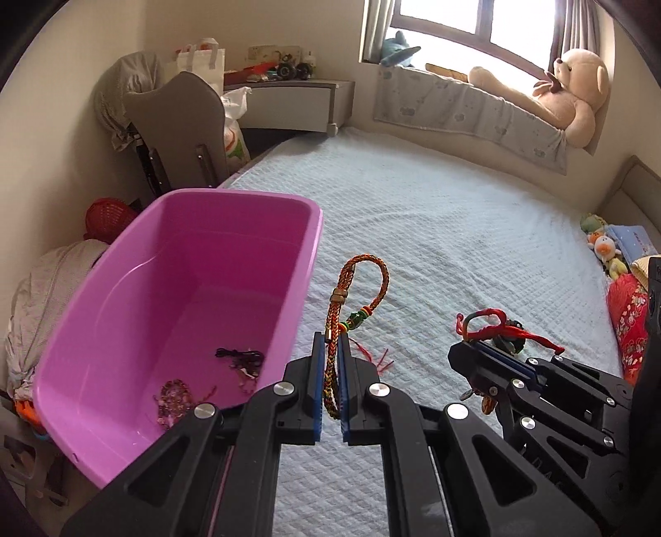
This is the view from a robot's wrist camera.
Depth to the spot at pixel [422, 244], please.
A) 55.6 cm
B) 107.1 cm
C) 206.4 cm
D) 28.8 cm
A
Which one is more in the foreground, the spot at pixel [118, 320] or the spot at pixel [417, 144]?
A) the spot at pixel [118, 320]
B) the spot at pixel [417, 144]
A
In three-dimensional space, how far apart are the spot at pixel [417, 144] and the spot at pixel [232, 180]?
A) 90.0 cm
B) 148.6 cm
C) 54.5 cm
A
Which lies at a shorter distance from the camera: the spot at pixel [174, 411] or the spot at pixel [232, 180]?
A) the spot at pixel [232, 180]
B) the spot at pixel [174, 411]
B
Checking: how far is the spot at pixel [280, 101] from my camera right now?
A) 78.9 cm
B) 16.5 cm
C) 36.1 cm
A
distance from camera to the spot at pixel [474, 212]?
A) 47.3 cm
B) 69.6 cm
B
